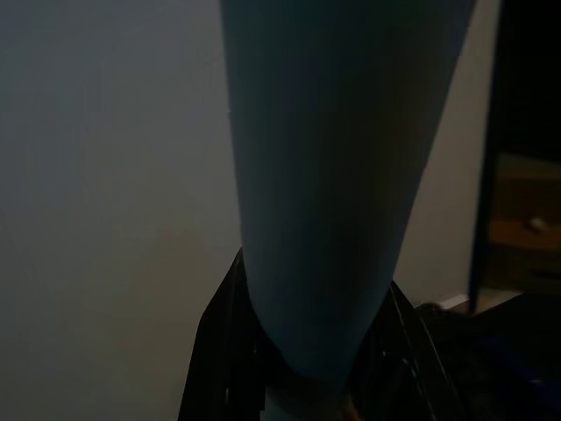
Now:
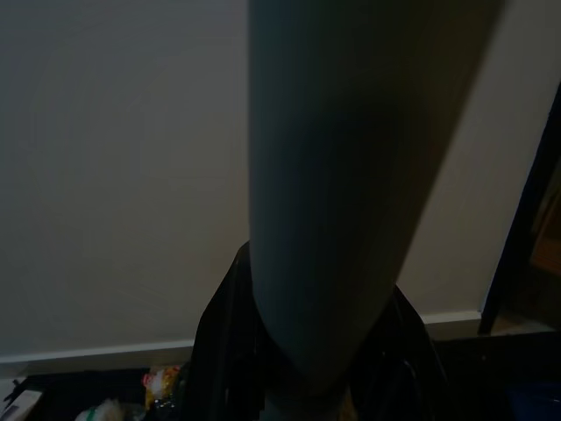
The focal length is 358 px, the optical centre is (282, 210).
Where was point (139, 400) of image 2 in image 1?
out of view
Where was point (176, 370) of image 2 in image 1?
out of view
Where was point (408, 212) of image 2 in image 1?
on the gripper
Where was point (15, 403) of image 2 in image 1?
out of view
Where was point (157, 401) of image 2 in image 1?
out of view
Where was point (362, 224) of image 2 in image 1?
on the gripper
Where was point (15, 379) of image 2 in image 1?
out of view
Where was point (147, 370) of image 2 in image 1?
out of view
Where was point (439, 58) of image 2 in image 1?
on the gripper
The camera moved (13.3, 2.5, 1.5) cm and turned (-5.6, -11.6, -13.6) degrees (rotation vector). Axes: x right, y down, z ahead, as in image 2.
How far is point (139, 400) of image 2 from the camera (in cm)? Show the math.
Same point in image 1: out of view, so can't triangulate
Estimated depth ≈ 84.6 cm
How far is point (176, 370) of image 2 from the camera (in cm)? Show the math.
Same point in image 1: out of view, so can't triangulate
Estimated depth ≈ 84.3 cm
